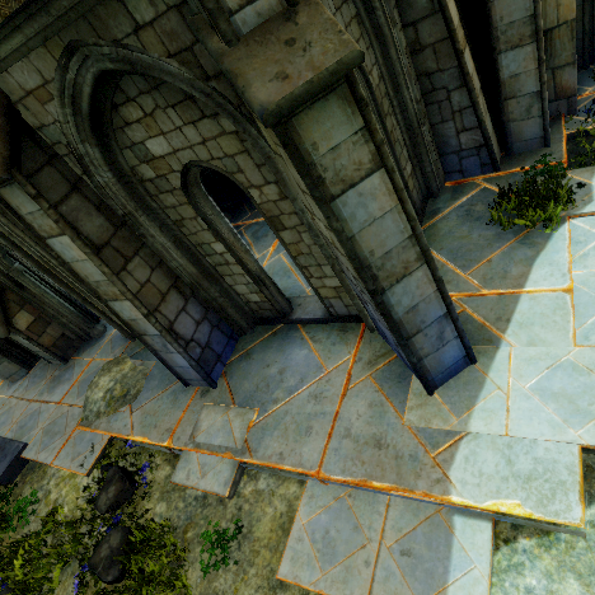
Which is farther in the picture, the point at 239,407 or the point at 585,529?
the point at 239,407

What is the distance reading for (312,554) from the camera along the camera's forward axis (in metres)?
4.38

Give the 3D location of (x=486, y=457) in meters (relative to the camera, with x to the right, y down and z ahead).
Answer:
(1.96, 1.65, 3.97)

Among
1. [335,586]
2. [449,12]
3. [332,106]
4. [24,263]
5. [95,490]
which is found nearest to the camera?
[332,106]

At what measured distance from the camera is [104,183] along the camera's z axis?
5324 millimetres

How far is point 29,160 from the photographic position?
4.85 m

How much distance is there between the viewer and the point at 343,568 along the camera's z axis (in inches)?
162

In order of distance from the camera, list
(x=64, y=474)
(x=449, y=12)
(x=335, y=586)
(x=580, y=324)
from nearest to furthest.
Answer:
(x=335, y=586)
(x=580, y=324)
(x=449, y=12)
(x=64, y=474)

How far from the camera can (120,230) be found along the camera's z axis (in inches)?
222

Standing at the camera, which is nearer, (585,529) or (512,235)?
(585,529)

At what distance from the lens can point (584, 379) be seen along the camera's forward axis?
3959 millimetres

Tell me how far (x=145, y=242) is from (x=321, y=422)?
11.3 ft

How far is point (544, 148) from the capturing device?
262 inches

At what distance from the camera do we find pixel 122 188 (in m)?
5.37

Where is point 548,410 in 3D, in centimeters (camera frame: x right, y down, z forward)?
(262, 117, 395)

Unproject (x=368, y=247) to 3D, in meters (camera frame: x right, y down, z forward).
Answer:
(0.65, -0.45, 3.63)

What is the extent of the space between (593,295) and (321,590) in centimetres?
450

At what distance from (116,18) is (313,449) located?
15.5ft

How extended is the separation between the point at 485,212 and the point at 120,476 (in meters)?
7.02

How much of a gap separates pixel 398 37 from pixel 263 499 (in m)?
6.53

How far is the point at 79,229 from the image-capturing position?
17.2 ft

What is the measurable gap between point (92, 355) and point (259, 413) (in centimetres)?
538
